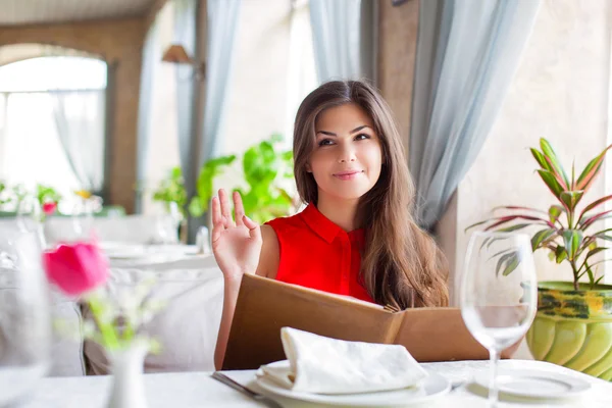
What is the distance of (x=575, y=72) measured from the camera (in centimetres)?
303

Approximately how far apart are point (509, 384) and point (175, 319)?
0.77 metres

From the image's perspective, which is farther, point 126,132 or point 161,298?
point 126,132

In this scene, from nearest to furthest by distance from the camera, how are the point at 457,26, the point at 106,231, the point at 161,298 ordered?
the point at 161,298 < the point at 457,26 < the point at 106,231

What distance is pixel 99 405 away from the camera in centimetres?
87

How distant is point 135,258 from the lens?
3148mm

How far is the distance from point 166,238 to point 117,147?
6.77m

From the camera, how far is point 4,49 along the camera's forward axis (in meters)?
10.6

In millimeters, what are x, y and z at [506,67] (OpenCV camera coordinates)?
(770, -523, 2736)

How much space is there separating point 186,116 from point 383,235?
527 centimetres

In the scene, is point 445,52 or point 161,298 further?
point 445,52

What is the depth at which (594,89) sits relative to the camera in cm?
303

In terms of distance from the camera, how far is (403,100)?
132 inches

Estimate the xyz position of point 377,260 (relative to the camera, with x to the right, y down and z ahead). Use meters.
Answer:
(0.18, 0.14, 1.80)

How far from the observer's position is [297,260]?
1.88 meters

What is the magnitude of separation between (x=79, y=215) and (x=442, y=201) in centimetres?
159

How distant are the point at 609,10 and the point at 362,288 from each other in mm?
1908

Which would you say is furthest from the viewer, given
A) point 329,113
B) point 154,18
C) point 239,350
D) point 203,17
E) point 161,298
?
point 154,18

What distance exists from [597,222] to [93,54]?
8886 mm

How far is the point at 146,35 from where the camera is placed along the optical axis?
10.2 m

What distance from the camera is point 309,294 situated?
1.08m

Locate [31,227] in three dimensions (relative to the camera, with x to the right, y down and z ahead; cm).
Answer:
(-99, 9, 257)

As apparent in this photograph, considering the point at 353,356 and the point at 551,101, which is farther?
the point at 551,101
